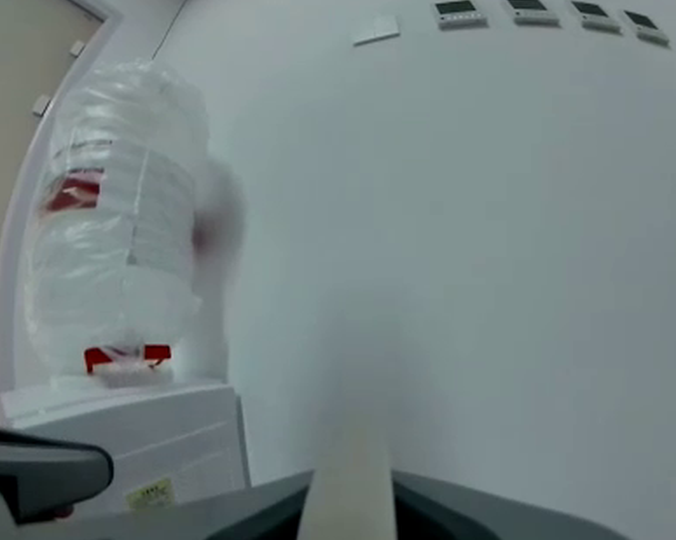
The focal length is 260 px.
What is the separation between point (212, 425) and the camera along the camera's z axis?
29.1 centimetres

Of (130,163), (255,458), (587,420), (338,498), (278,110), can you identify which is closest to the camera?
(338,498)

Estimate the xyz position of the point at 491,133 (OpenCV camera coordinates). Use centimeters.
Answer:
(19.1, -18.5, 30.8)

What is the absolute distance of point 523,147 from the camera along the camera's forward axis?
0.29 metres

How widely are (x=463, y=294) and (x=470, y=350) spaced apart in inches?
2.44

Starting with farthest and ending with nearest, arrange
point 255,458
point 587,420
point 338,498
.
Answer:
point 255,458 → point 587,420 → point 338,498

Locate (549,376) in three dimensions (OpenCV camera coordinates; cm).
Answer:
(22.4, 10.0, 21.4)

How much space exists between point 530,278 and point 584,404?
5.96 inches

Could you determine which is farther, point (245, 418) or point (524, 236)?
point (245, 418)

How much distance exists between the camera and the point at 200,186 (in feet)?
1.63

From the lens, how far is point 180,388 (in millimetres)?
289

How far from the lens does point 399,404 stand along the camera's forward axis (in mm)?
266

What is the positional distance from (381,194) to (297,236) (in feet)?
0.41

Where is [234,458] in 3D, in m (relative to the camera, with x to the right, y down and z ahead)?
(-0.157, 0.266, 0.306)

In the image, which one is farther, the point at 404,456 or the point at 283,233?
the point at 283,233

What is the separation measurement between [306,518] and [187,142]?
1.502ft

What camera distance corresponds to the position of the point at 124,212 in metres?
0.28

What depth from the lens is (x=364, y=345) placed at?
30.0 cm

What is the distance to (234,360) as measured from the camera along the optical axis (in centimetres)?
36.9

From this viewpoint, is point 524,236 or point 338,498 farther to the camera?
point 524,236

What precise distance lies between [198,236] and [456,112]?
17.84 inches

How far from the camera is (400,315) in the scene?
29.3 cm

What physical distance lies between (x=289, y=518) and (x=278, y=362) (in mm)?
304
